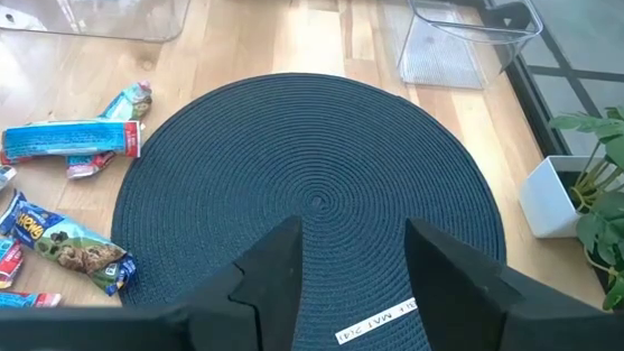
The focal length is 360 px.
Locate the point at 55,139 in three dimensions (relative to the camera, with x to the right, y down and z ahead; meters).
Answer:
(-0.240, -0.033, 0.340)

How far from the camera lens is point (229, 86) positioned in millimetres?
441

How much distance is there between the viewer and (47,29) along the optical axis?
456mm

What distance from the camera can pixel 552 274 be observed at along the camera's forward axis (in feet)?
1.165

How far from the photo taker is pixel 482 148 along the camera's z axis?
1.424 feet

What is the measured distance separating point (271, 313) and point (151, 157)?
0.349 m

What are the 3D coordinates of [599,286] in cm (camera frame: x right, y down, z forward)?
(29.2, 11.3, 35.3)

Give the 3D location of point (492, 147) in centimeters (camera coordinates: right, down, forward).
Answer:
(22.2, -3.4, 43.7)

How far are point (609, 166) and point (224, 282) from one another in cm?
38.7

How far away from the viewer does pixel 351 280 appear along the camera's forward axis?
32.7cm

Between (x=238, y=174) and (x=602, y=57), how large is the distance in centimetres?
247.1

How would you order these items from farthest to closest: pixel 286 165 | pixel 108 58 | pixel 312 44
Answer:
pixel 312 44 > pixel 108 58 > pixel 286 165

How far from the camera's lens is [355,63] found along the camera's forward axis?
1.625ft

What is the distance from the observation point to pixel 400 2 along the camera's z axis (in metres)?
0.594

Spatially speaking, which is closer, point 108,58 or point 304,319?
point 304,319

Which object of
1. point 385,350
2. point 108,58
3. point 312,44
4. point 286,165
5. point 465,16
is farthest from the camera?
point 465,16

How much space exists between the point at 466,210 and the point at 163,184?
1.035 feet

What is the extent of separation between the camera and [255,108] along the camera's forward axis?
0.427 meters

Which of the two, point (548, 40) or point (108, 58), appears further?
point (548, 40)

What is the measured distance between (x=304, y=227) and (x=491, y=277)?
0.289 m

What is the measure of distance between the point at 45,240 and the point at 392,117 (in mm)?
372

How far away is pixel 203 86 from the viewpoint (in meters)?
0.440
